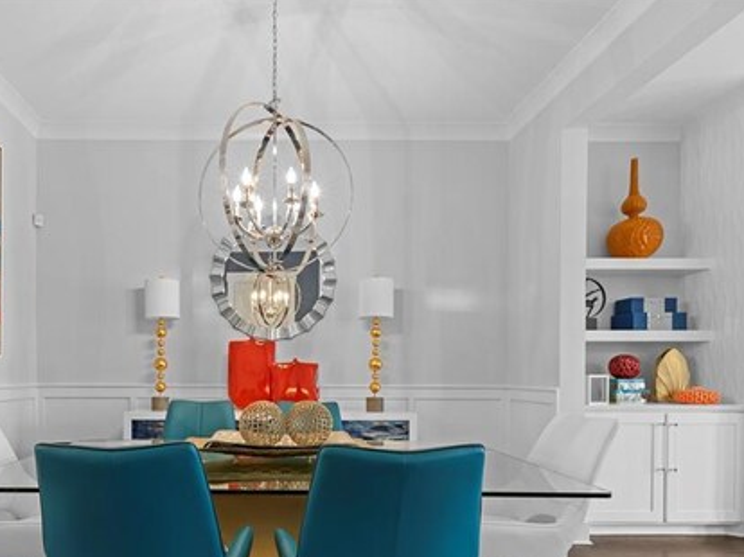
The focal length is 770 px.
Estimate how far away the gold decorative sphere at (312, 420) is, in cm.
283.9
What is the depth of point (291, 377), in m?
5.359
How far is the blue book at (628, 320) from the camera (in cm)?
519.5
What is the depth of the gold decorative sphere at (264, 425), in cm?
283.2
